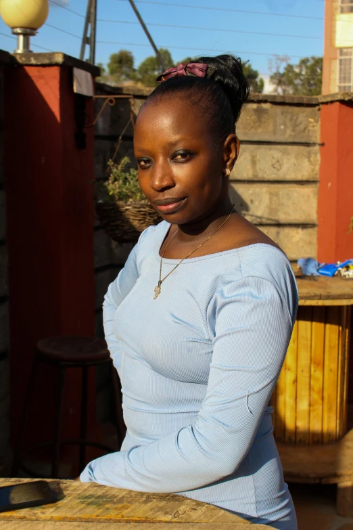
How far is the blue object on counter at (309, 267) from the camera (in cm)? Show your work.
Endpoints: (297, 265), (322, 265)
Real size ≈ 17.4 cm
Size in the image = 322 - 297 = 25 px
Focal length ≈ 600 px
Depth = focal length · real size / size in the image = 600 · 17.4 / 25 = 417.6 cm
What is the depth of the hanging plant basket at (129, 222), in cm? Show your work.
Endpoints: (99, 220), (162, 220)
Real size ≈ 38.0 cm
Size in the image = 162 - 99 = 63 px
Depth = focal length · real size / size in the image = 600 · 38.0 / 63 = 361.9 cm
